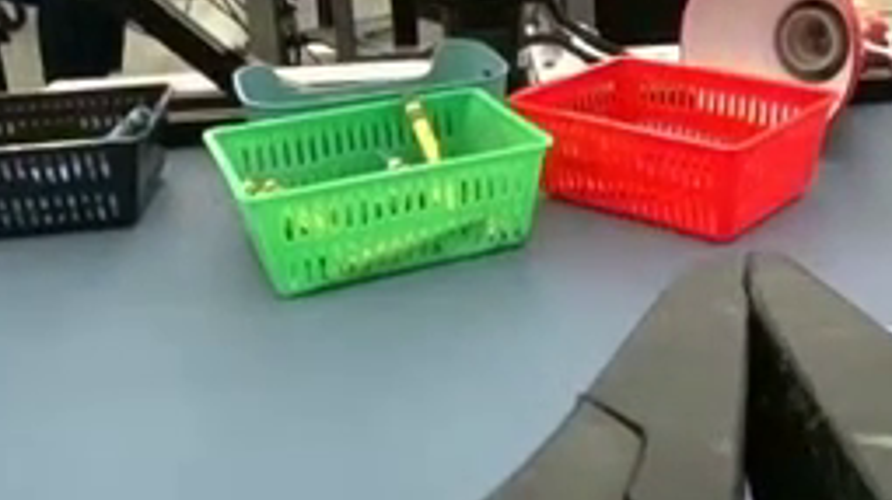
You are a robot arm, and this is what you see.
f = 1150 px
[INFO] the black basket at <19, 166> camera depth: 584 millimetres
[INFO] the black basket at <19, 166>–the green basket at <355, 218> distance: 199 millimetres
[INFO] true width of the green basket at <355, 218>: 140 millimetres
